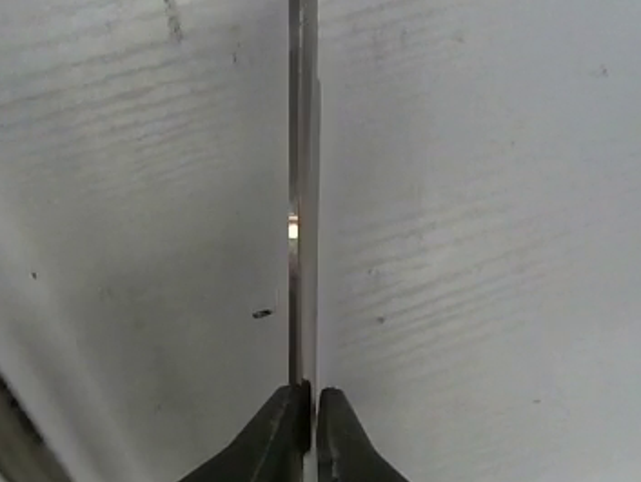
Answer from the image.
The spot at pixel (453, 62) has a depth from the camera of 157 mm.
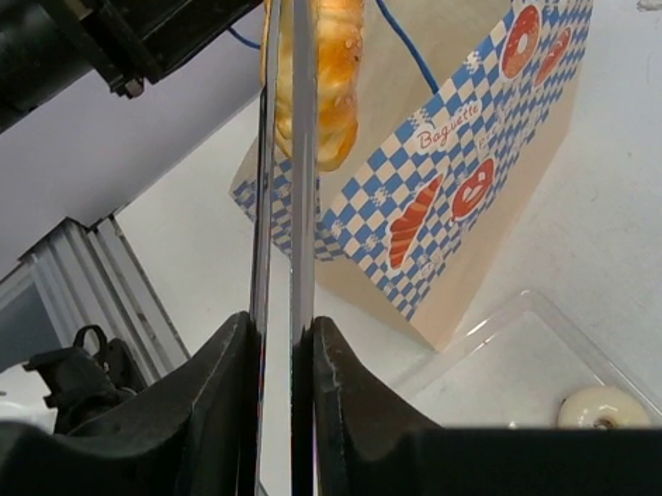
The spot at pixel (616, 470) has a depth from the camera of 32 mm.
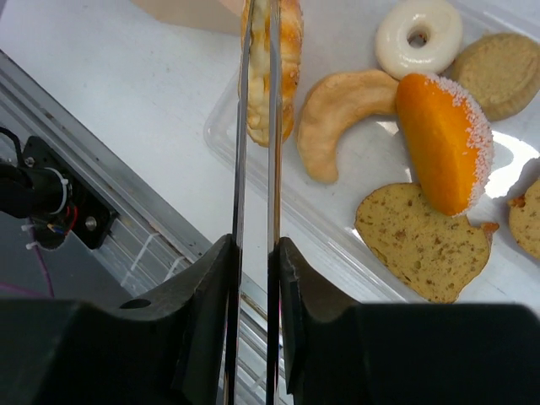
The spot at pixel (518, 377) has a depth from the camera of 29 mm.
